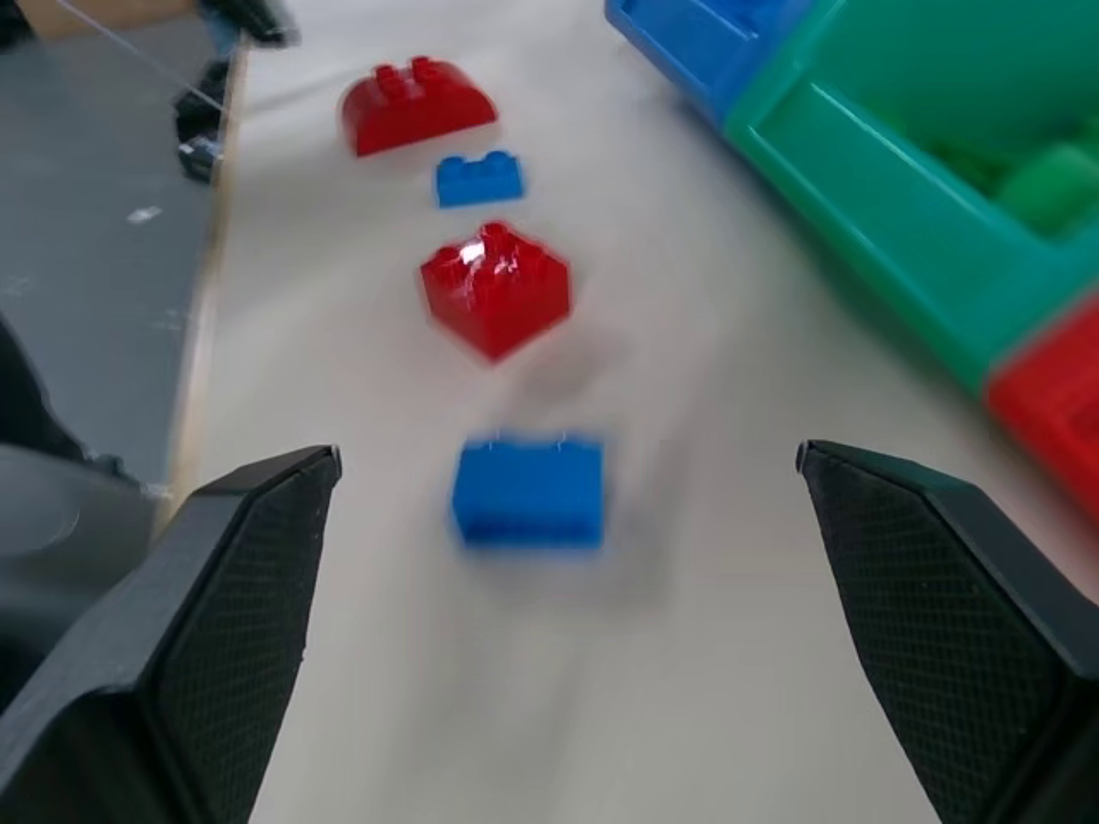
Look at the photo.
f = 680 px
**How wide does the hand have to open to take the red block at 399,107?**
0.029 meters.

